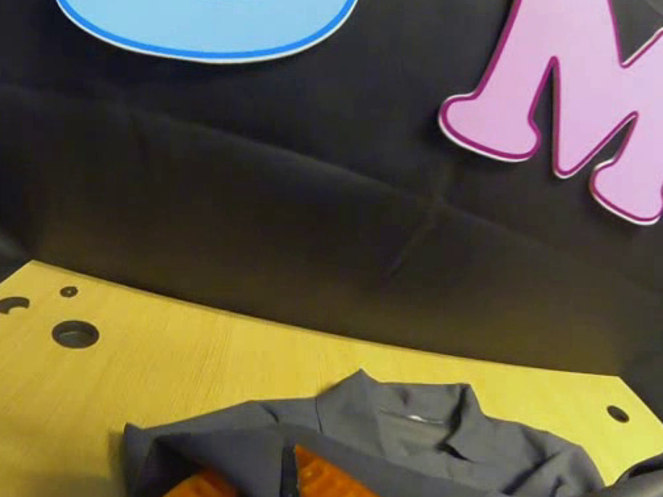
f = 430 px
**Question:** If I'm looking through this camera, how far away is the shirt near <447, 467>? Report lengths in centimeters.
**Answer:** 37 centimeters, roughly.

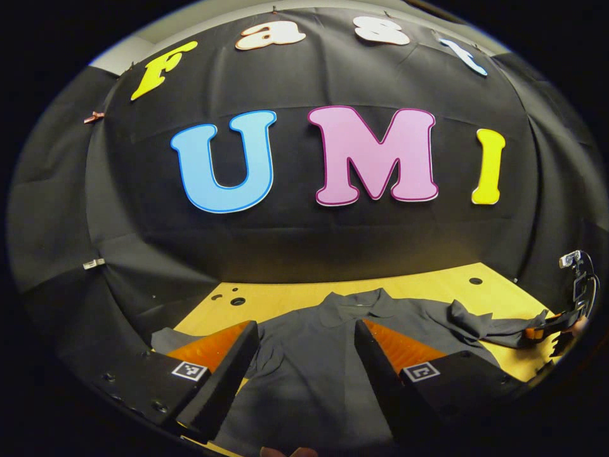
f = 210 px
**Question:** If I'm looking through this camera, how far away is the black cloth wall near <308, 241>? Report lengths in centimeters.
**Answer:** 61 centimeters, roughly.

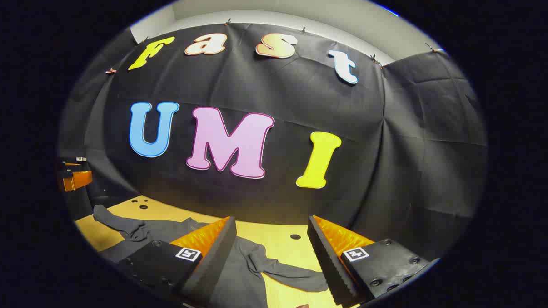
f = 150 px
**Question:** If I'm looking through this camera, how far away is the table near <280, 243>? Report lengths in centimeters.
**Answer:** 54 centimeters, roughly.

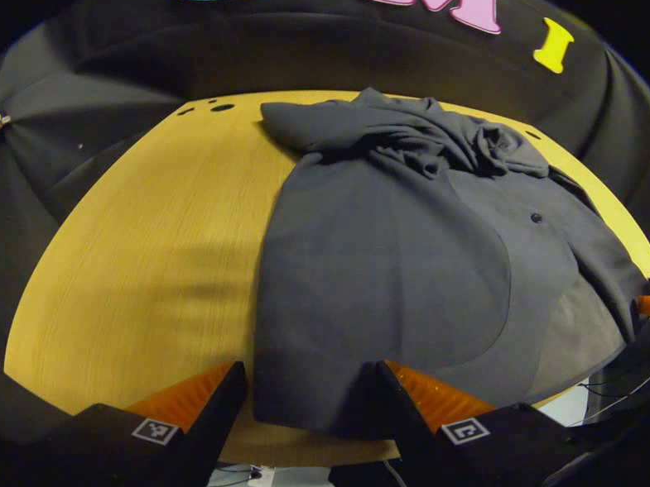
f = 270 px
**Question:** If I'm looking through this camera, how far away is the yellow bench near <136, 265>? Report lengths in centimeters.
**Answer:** 19 centimeters, roughly.

